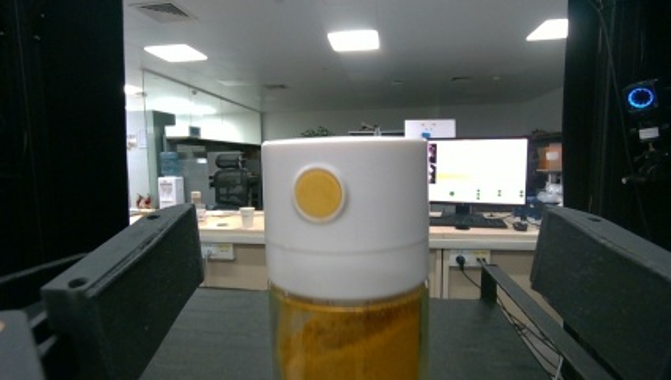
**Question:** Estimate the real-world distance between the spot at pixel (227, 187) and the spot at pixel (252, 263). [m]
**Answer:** 1.36

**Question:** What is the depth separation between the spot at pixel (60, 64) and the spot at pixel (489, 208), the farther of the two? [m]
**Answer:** 0.49

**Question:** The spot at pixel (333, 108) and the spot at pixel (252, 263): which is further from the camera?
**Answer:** spot at pixel (333, 108)

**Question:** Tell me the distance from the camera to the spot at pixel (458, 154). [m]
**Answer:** 1.70

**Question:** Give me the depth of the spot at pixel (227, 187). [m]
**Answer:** 2.72

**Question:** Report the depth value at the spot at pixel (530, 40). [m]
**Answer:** 3.90

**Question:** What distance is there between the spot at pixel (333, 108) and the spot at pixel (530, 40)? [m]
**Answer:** 3.07

